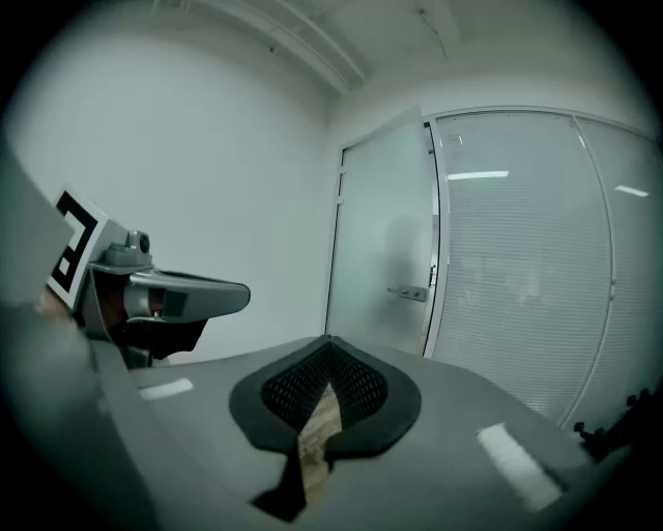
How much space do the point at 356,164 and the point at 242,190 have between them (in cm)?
99.7

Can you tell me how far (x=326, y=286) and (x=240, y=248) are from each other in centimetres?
78.3

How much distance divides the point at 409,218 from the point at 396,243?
19.4cm

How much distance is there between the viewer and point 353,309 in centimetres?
122.6

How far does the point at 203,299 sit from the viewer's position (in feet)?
0.319

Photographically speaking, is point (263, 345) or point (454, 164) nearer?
point (454, 164)

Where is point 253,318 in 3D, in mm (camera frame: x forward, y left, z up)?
(1054, 586, -415)

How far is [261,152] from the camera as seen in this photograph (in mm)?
1053

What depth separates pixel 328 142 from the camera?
1503 millimetres

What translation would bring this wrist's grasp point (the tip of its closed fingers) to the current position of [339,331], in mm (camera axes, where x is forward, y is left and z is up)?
(1197, -68, -545)

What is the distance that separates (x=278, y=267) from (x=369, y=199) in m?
0.909

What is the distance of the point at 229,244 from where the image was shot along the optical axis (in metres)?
0.944

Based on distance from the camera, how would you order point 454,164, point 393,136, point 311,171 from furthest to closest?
point 311,171 > point 393,136 > point 454,164

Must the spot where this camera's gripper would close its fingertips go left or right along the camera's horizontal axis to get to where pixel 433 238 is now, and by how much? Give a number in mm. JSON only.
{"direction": "right", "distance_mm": 640}

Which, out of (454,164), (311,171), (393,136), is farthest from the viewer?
(311,171)

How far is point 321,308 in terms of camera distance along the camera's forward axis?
1.435 m

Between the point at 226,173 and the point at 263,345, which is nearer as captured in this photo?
the point at 226,173

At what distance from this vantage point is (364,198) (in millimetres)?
1226

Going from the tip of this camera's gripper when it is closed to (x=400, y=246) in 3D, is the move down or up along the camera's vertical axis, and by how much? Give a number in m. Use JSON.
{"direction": "up", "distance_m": 0.167}

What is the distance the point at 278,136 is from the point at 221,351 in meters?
1.790

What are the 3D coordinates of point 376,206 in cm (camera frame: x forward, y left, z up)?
(114.7, -34.2, 43.4)

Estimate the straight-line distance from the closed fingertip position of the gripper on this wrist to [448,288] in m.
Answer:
0.986

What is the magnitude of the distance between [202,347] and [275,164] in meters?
1.488

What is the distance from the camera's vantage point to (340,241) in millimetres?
1364

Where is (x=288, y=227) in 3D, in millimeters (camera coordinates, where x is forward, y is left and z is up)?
(1263, 365, 296)

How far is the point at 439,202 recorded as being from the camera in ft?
2.783
